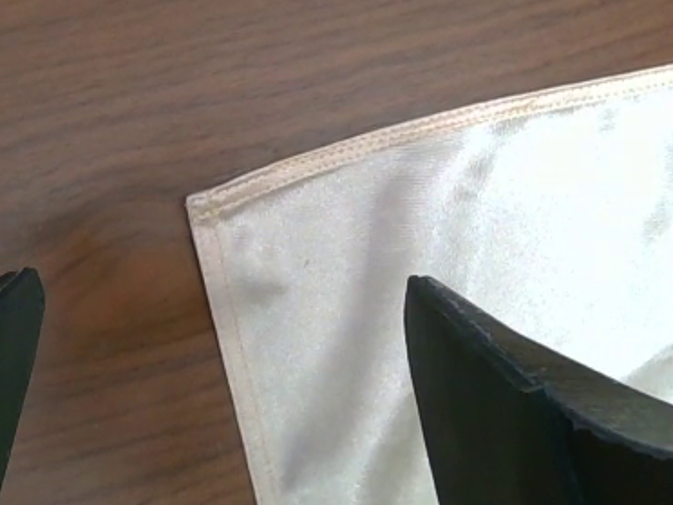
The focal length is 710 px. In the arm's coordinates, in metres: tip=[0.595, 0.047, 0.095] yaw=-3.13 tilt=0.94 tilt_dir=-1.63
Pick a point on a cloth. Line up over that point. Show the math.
Cloth: pixel (632, 218)
Going straight down, the gripper lands at: (207, 273)
Gap right in the image ≈ 0.146 m
Gap up in the image ≈ 0.019 m
Image right, in the arm's axes = (cos(yaw), sin(yaw)) = (cos(-3.13), sin(-3.13)) = (-1.000, -0.012)
Image up, in the arm's axes = (-sin(yaw), cos(yaw)) = (0.012, -1.000)
Move = gap right × image right + gap up × image up = 0.146 × (-1.000, -0.012) + 0.019 × (0.012, -1.000) = (-0.146, -0.021) m
Goal = tip + move = (0.595, 0.047) + (-0.146, -0.021) = (0.449, 0.026) m
Length of the move = √((-0.146)² + (-0.021)²) = 0.148 m
Already lined up (within 0.02 m)? 0.148 ≥ 0.02, so no
